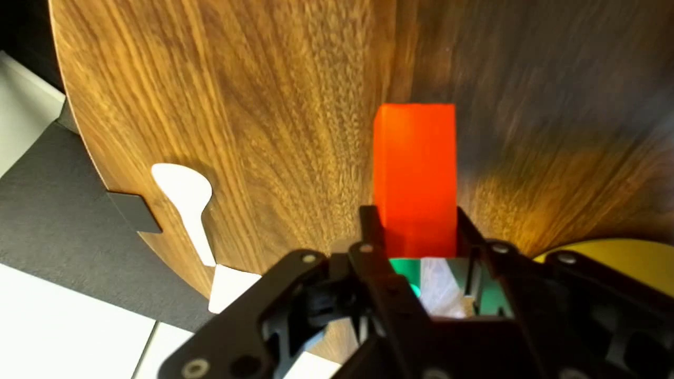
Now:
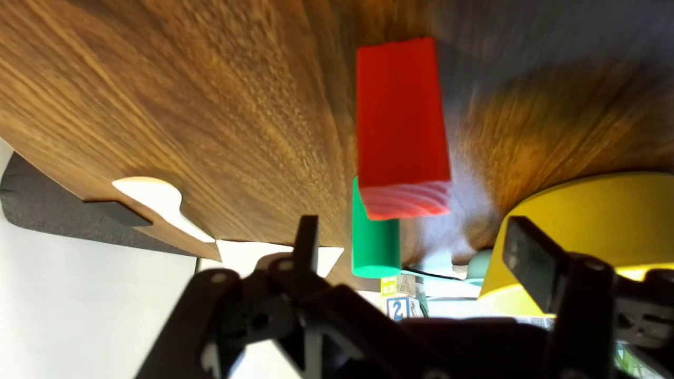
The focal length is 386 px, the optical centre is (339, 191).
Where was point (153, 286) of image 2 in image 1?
[99, 346]
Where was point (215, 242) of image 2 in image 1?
[214, 267]
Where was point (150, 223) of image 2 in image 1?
[160, 230]
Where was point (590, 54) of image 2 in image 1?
[615, 101]
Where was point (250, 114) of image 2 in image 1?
[311, 113]
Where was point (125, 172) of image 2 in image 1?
[166, 161]
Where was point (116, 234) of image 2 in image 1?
[78, 279]
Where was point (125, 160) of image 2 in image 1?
[173, 147]
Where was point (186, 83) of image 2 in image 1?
[268, 70]
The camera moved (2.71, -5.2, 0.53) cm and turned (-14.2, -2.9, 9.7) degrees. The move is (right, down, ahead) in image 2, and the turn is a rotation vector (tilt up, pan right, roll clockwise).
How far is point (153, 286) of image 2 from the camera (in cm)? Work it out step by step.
Match in image 1: (99, 346)
Lens distortion: small
With the camera's turn undone = (99, 346) rotated by (14.2, 2.9, -9.7) degrees = (160, 273)
Shift in y = 273 - 286 = -13 px
Pixels from centre = 273 - 191 = 82 px
Depth = (focal length · move down - pixels from centre · move ahead) / shift = (386 · (-5.2) - 82 · 0.53) / (-13) = (-2007.2 - 43.46) / (-13) = -2050.66 / (-13) = 157.7 cm
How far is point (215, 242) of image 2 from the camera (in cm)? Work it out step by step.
Match in image 1: (214, 267)
Lens distortion: small
With the camera's turn undone = (214, 267) rotated by (14.2, 2.9, -9.7) degrees = (244, 188)
Shift in y = 188 - 242 = -54 px
Pixels from centre = 188 - 191 = -3 px
Depth = (focal length · move down - pixels from centre · move ahead) / shift = (386 · (-5.2) - (-3) · 0.53) / (-54) = (-2007.2 - (-1.59)) / (-54) = -2005.61 / (-54) = 37.1 cm
